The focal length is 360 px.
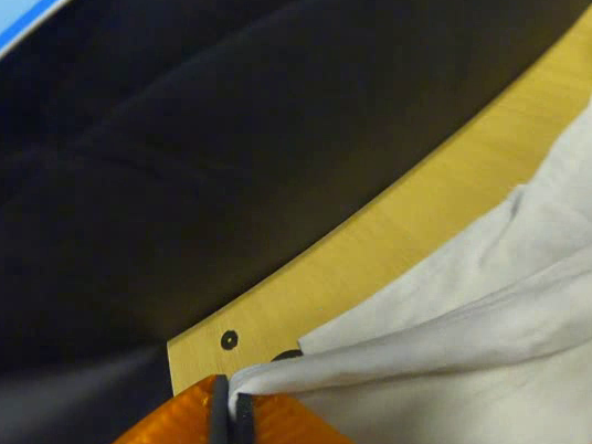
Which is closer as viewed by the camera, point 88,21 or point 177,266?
point 88,21

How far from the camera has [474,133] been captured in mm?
371

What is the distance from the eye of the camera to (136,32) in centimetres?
13.6

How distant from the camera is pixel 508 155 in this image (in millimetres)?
329

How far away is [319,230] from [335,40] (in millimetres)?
205

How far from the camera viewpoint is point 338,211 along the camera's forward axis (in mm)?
341

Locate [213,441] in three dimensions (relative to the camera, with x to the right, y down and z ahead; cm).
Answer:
(-2.0, 7.2, 8.1)

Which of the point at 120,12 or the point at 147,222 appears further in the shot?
the point at 147,222

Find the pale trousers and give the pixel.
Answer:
(520,335)

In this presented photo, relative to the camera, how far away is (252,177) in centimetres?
24.8

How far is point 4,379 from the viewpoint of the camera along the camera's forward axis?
0.236 metres

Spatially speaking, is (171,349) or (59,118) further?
(171,349)

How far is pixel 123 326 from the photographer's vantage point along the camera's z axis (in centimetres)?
29.6

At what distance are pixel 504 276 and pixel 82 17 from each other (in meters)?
0.333

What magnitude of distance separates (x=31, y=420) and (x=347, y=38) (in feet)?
1.639

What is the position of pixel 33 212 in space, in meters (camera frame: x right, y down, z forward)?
(-0.156, -0.007, 0.170)

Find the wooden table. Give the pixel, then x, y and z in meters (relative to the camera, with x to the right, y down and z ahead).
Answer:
(411, 224), at (0.116, 0.003, 0.340)

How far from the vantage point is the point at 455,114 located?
329 millimetres

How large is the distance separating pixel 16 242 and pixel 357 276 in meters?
0.287
